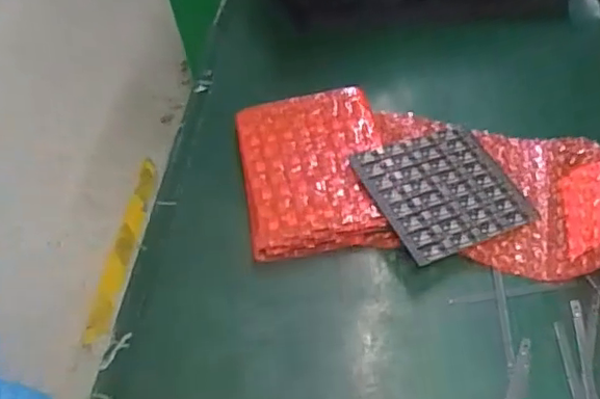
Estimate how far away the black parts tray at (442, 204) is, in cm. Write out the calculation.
Edge pixels: (350, 158), (535, 216)
Real span ≈ 13.6 cm
Span in the image = √((535 - 350)² + (216 - 158)²) = 194 px
Focal length ≈ 610 px
Depth = focal length · real span / span in the image = 610 · 13.6 / 194 = 42.8 cm
